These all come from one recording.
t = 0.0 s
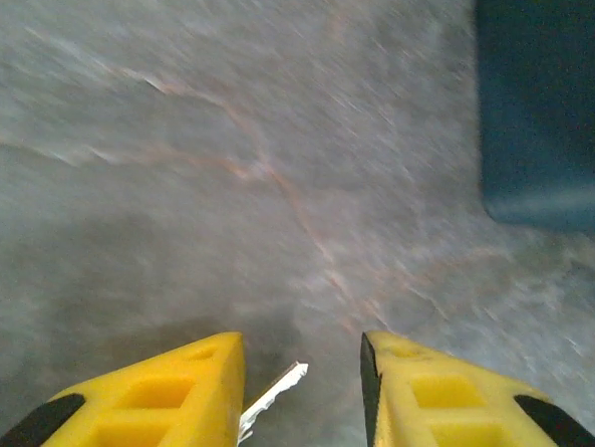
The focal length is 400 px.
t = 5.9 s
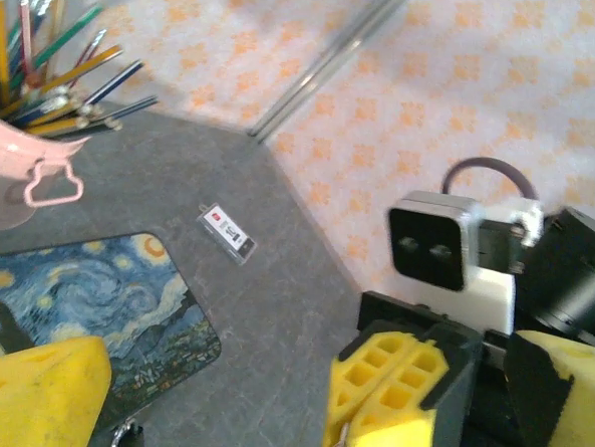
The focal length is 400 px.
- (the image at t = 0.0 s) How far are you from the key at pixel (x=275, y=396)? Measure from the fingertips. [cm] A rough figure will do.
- 2 cm
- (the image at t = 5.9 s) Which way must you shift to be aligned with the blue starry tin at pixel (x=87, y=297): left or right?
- Left
